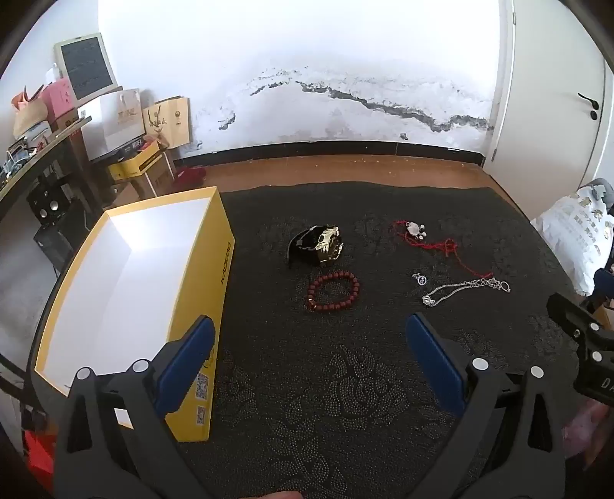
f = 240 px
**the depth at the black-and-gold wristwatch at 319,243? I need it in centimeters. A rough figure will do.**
roughly 32 cm

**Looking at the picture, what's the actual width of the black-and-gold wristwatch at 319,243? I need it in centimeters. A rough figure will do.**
roughly 8 cm

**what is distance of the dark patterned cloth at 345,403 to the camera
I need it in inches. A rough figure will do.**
roughly 8 in

